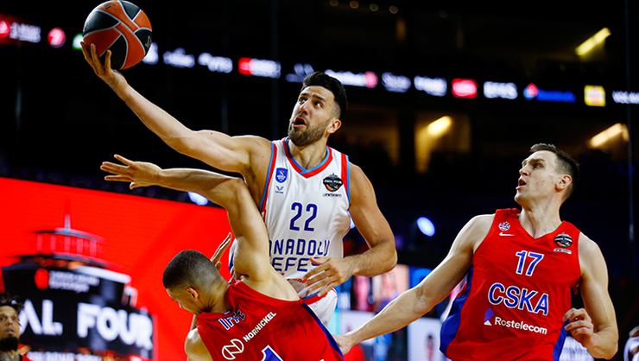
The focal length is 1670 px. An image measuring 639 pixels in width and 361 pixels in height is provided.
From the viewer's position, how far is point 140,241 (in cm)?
1831

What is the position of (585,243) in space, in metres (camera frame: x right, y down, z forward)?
(1.40, 0.33, 8.83)

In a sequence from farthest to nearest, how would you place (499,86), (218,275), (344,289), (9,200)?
(499,86)
(344,289)
(9,200)
(218,275)

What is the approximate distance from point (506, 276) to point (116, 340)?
9.41 metres

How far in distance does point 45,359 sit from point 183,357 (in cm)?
220

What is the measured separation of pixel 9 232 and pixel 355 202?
7768 millimetres

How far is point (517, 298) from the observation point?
8594 millimetres

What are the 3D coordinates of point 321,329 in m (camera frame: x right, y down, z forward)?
(0.01, 0.75, 8.35)

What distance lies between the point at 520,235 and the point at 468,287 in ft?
1.30

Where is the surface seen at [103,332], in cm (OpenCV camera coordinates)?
(-225, 158, 1734)

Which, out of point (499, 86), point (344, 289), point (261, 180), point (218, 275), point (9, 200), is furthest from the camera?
point (499, 86)

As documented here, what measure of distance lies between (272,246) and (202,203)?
10.9m

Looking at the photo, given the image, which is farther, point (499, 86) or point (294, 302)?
point (499, 86)

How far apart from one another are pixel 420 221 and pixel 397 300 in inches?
597

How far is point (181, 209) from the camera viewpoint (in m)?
19.2

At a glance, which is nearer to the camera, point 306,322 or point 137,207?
point 306,322

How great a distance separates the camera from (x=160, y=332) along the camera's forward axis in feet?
59.4

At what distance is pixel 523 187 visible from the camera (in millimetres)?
9133

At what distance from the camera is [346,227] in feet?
32.3

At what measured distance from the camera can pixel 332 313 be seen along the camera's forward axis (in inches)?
391

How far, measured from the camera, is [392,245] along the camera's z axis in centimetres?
985

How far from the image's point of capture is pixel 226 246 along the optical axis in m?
9.38
